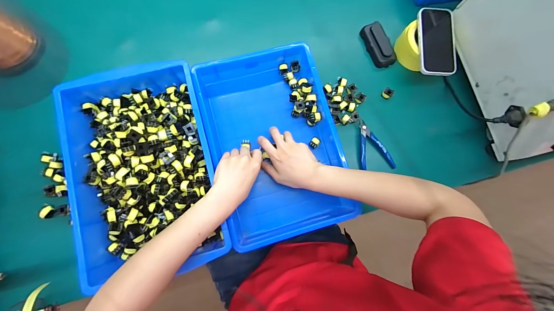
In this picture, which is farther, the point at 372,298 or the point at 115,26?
the point at 115,26

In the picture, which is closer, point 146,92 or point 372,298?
point 372,298

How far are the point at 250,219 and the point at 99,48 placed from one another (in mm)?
502

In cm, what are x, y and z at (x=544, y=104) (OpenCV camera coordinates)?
(42.5, -8.1, 37.6)

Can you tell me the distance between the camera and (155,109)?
444mm

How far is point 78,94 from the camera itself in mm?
441

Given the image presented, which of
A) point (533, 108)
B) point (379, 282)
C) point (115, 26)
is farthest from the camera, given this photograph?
point (115, 26)

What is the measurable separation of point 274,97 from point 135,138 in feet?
0.93

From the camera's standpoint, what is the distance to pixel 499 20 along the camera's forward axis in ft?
1.39

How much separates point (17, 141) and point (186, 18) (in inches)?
17.68

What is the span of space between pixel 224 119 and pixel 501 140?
57.2 centimetres

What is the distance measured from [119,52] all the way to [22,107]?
0.753ft

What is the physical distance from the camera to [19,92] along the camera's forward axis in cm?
49.9

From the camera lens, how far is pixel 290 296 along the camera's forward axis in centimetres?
34.4

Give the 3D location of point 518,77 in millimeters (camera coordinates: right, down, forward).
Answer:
(429, -140, 421)

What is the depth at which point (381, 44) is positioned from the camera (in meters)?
0.53

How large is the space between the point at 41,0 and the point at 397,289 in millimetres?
771

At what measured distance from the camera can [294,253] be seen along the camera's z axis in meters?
0.53

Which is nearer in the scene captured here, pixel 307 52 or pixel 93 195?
pixel 93 195

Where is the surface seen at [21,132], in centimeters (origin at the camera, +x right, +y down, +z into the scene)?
(-54.3, -5.0, 50.4)

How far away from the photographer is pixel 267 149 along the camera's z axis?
0.45 meters

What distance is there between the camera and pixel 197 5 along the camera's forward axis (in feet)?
1.85

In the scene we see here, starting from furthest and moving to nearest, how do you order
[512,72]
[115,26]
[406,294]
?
[115,26], [512,72], [406,294]
